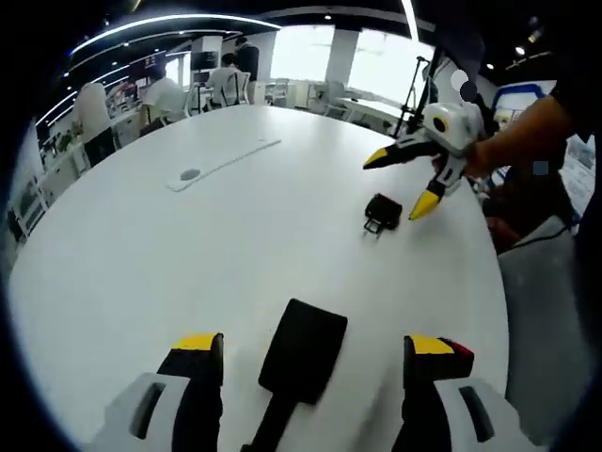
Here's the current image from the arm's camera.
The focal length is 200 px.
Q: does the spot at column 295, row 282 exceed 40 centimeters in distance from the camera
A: no
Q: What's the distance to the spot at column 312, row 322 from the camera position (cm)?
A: about 14.2 centimeters
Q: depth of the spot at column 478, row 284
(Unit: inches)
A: about 9.1 inches
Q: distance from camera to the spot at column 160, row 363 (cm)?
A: about 11.4 centimeters
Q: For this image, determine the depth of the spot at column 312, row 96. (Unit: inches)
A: about 147.3 inches
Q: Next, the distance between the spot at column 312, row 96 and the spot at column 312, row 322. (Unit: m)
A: about 4.979 meters
